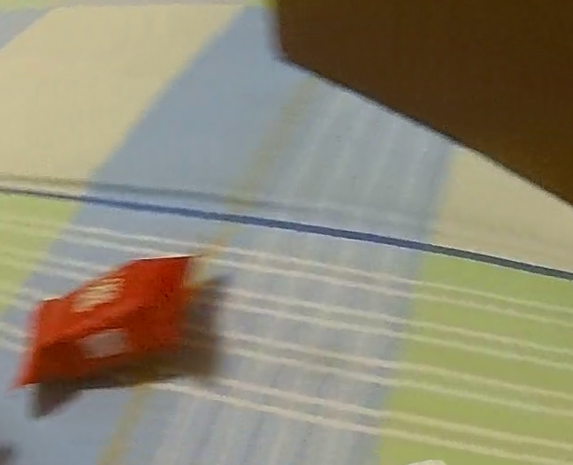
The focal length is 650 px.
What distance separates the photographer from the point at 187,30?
37.0 centimetres

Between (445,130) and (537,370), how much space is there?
0.394 feet

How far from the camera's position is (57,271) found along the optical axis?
0.244 metres

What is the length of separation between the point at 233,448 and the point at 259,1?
289 millimetres

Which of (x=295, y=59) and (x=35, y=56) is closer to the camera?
(x=295, y=59)

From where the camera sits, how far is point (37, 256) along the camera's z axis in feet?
0.823

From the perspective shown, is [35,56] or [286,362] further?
[35,56]

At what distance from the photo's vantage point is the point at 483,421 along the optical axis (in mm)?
181

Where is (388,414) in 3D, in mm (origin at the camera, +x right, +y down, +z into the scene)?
(30, 53, 187)

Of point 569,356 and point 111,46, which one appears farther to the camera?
point 111,46

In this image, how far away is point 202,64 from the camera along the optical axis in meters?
0.340

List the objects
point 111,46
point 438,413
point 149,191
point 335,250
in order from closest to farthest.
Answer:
point 438,413 → point 335,250 → point 149,191 → point 111,46

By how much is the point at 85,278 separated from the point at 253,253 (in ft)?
0.209

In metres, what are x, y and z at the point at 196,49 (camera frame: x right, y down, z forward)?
(-0.050, -0.100, 0.351)

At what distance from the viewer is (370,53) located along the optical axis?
0.281 metres

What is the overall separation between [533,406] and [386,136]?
0.138 m

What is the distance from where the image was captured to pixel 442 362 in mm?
198

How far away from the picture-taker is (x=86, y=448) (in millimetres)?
188

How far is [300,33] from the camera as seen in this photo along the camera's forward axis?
0.309 metres

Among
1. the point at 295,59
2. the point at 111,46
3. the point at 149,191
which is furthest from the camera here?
the point at 111,46

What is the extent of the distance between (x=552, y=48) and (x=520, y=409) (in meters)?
0.123

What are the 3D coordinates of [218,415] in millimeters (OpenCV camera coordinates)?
(-21, 54, 192)

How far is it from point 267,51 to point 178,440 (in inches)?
8.67
